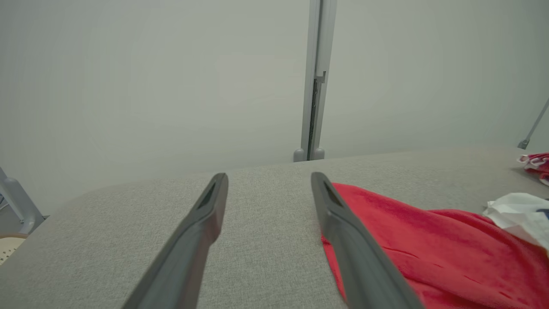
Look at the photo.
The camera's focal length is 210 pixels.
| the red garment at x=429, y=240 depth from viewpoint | 226 mm. |
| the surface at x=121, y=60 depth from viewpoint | 537 mm. |
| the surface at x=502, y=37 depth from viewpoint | 659 mm. |
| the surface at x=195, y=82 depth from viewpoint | 601 mm. |
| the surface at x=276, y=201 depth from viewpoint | 316 mm. |
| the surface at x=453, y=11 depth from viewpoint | 604 mm. |
